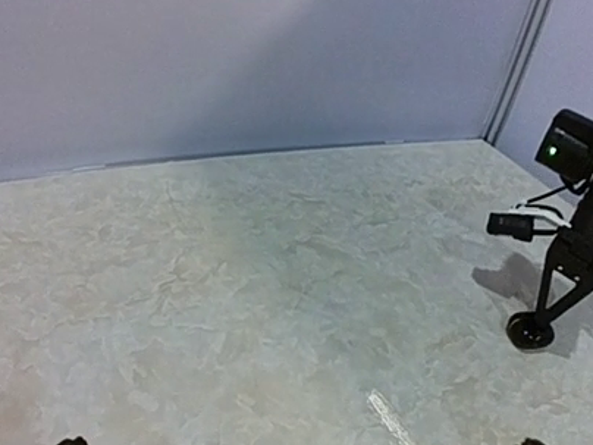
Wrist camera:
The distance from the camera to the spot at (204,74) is 61.7 centimeters.
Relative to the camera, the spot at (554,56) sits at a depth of 86.8 centimeters.
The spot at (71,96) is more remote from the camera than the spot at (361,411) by 15.2 centimeters.
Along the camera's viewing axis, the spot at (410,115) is 86.0 centimeters out.
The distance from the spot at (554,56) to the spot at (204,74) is 69.2 centimeters.
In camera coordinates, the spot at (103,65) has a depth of 53.9 centimeters.
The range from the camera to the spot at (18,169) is 55.5 centimeters.
